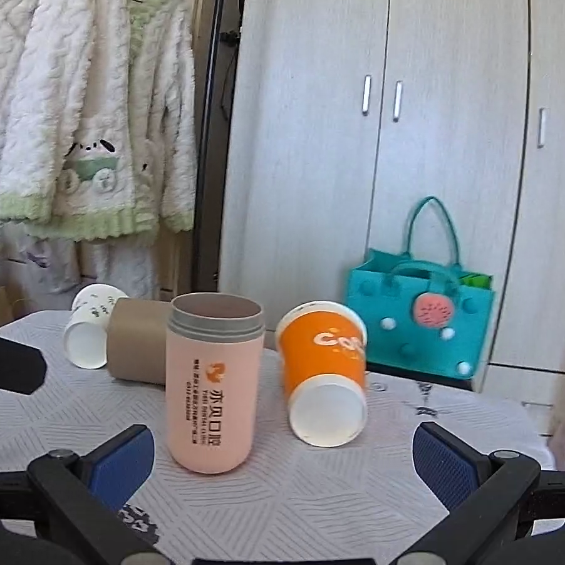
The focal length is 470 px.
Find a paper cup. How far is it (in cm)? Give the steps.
Position in the image: (319, 339)
Endpoints: (284, 380), (365, 367)
Span in the image = √((365 - 284)² + (380 - 367)²) = 82 px
Actual span ≈ 6.6 cm
Depth = focal length × actual span / span in the image = 470 × 6.6 / 82 = 37.8 cm
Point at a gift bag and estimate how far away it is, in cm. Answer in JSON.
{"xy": [424, 314], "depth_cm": 85.9}
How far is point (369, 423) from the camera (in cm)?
39.2
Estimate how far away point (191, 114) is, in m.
0.990
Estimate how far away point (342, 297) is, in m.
1.097
